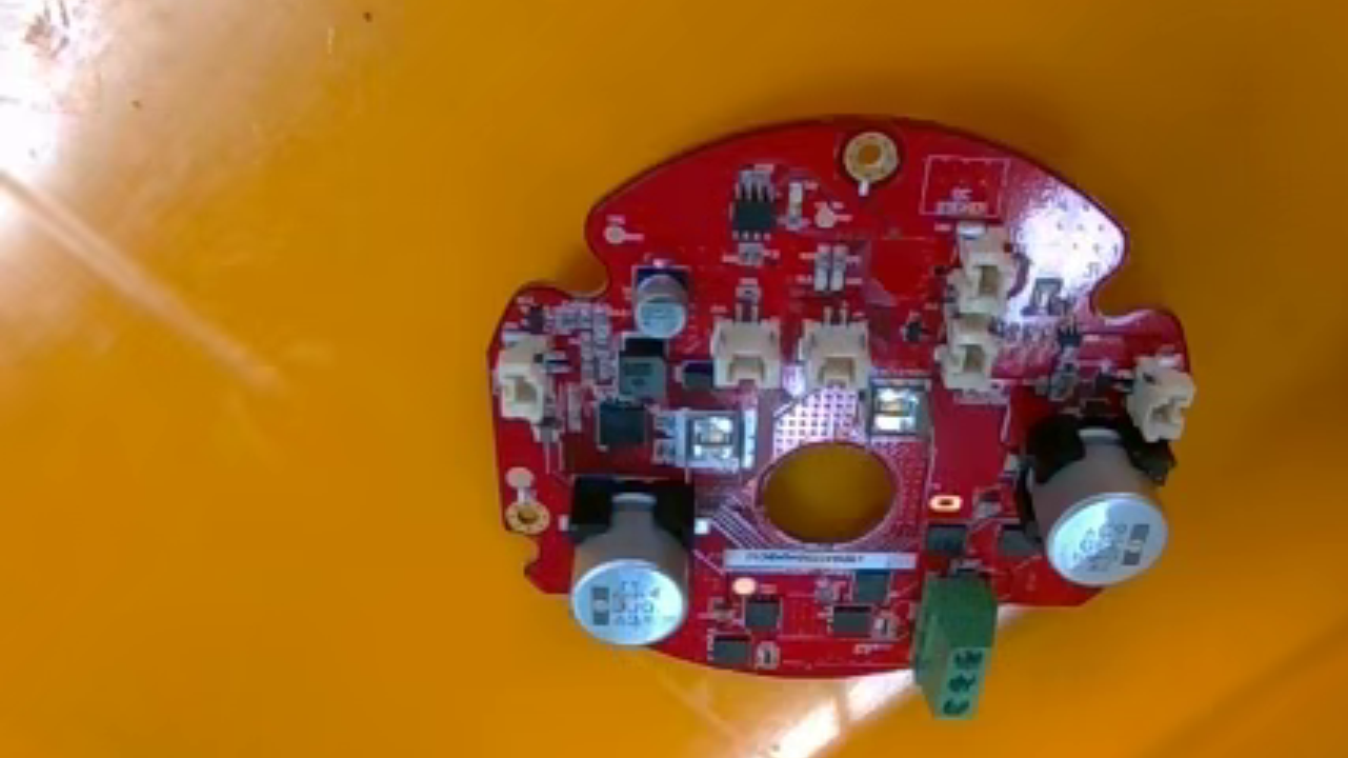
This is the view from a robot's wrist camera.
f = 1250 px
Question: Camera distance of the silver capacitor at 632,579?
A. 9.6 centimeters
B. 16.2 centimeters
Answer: B

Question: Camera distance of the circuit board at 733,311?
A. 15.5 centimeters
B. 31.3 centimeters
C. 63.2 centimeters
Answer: A

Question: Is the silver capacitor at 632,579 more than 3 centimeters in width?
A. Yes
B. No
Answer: B

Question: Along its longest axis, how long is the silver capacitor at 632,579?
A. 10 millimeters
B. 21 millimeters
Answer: B

